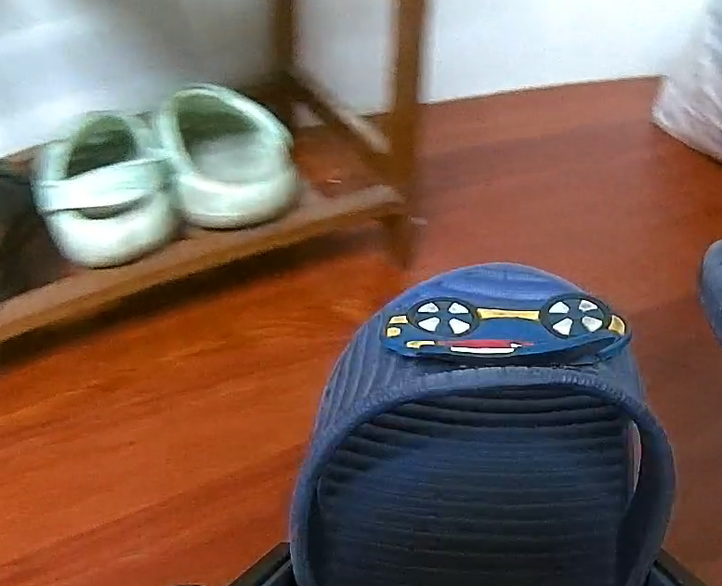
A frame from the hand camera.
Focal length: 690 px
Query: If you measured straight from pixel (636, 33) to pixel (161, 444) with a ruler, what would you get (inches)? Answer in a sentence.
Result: The distance from pixel (636, 33) to pixel (161, 444) is 27.9in.
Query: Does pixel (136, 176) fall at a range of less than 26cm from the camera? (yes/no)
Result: no
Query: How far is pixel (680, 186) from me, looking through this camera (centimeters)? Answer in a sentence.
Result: Pixel (680, 186) lies at roughly 58.2cm from the camera.
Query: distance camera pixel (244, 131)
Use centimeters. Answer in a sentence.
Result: Pixel (244, 131) lies at roughly 43.7cm from the camera.
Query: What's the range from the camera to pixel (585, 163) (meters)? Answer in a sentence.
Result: Seen from the camera, pixel (585, 163) lies at a depth of 0.605m.
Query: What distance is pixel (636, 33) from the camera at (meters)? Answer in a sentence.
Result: The depth of pixel (636, 33) is 0.756m.
